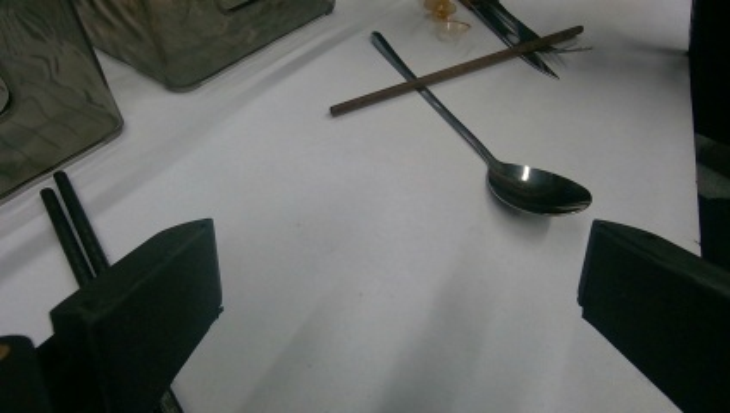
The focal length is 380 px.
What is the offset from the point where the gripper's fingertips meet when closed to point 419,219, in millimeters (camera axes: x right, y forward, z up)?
(15, 57, 2)

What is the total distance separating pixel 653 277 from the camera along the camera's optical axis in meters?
0.063

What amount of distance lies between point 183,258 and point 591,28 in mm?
395

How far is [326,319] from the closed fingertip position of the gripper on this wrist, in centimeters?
4.6

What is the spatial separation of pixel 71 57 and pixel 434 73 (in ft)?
0.623

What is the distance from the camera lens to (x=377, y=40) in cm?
26.1

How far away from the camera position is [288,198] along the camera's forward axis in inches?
6.55

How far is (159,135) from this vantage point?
179mm

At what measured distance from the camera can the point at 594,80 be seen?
0.904ft

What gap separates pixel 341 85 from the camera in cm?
22.6

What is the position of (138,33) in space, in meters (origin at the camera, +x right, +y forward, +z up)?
(-0.110, 0.180, 0.084)

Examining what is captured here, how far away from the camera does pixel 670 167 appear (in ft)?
0.727

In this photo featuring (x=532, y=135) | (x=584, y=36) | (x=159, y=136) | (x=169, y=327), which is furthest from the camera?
(x=584, y=36)

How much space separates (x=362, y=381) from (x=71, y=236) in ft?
0.394

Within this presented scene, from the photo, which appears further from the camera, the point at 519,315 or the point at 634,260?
the point at 519,315

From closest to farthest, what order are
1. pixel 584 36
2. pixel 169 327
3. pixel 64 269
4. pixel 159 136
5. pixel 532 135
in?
pixel 169 327
pixel 64 269
pixel 159 136
pixel 532 135
pixel 584 36

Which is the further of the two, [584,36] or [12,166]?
[584,36]

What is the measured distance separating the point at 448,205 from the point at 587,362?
8.3 centimetres

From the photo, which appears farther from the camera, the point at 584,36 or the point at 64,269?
the point at 584,36

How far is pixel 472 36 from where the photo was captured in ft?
0.956

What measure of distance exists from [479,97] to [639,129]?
10.8 cm

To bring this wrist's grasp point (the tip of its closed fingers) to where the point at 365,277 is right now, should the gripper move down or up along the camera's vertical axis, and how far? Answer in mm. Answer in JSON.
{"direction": "down", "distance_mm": 21}

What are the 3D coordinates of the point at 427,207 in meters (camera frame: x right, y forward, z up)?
(0.029, 0.175, 0.000)

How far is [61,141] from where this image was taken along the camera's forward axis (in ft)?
0.501

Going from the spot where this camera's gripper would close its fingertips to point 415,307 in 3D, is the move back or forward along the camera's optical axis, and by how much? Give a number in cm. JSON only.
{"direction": "forward", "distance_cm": 3.0}

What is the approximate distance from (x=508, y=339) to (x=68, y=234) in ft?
0.560

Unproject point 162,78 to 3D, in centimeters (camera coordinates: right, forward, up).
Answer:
(-10.7, 19.6, 6.8)
